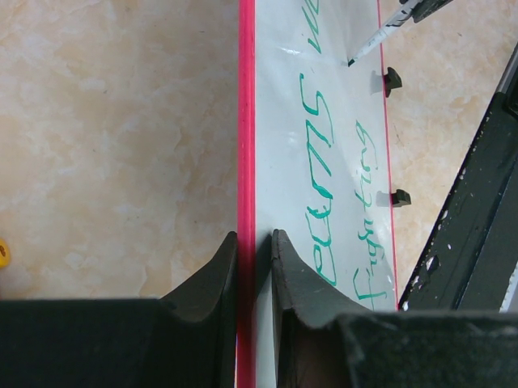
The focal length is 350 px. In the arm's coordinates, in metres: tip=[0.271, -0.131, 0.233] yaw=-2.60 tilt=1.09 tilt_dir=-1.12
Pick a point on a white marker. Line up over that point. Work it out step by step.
White marker: pixel (368, 48)
Going straight down, the gripper lands at: (257, 239)
Offset right in the picture: about 0.107 m
Offset up in the picture: about 0.163 m
Picture right, in the arm's axes = (cos(yaw), sin(yaw)) = (cos(-2.60), sin(-2.60)) = (-0.857, -0.516)
Picture up, in the arm's axes = (-sin(yaw), cos(yaw)) = (0.516, -0.857)
Move = offset right * picture right + offset up * picture up = 0.107 * (-0.857, -0.516) + 0.163 * (0.516, -0.857) = (-0.008, -0.195) m
Goal = tip + move = (0.271, -0.131) + (-0.008, -0.195) = (0.263, -0.326) m
Distance to move = sqrt((-0.008)^2 + (-0.195)^2) = 0.195 m
Lined up before moving (within 0.02 m)? 0.195 >= 0.02, so no
